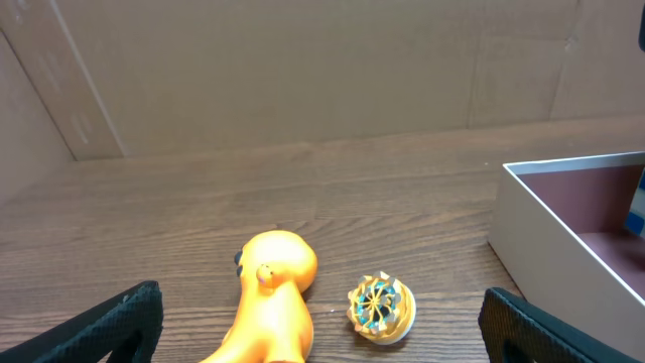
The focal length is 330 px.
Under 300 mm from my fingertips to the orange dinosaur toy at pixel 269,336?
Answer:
yes
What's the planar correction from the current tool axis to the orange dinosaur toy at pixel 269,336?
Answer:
33 mm to the left and 103 mm down
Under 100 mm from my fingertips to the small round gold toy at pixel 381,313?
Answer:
no
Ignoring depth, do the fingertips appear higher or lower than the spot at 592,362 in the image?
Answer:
higher
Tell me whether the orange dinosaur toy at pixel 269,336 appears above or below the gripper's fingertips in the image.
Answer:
below
